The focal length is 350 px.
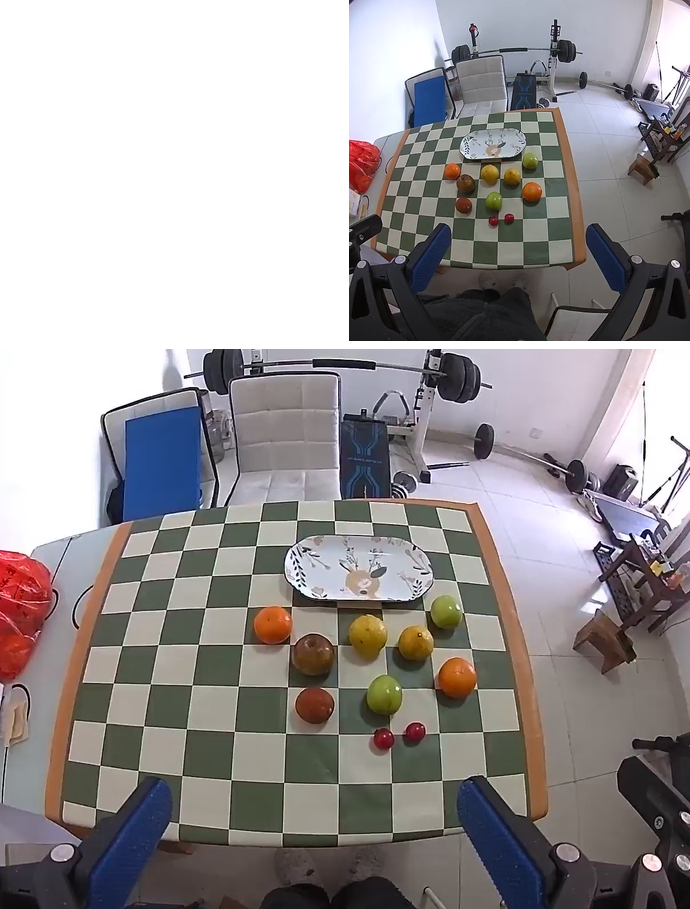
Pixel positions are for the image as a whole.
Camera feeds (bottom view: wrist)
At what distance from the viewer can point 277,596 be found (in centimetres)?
61.5

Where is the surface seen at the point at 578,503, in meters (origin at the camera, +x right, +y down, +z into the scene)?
(1.853, -1.056, 2.193)

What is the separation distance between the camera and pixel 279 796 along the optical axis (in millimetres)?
447

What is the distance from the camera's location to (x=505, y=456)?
92.47 inches

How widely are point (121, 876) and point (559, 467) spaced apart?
3127mm

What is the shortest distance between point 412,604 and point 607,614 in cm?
173.9

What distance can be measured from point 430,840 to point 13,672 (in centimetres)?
130.4

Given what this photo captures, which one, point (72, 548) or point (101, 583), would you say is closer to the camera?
point (101, 583)

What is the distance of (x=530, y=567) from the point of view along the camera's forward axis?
67.42 inches

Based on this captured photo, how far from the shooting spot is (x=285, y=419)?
1110 mm

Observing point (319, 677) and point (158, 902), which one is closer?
point (319, 677)

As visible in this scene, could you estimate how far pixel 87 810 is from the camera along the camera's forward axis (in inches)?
15.48

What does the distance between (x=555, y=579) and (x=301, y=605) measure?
1678mm

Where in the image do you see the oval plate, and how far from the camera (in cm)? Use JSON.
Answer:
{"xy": [359, 568], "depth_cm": 65.1}

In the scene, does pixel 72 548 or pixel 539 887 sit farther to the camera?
pixel 72 548

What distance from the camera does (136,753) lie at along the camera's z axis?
454 mm

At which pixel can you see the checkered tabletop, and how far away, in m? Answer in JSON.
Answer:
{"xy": [174, 689], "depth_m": 0.514}

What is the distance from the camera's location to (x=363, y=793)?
459mm

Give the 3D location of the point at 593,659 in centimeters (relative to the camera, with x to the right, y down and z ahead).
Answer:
(128.0, 10.8, 146.1)
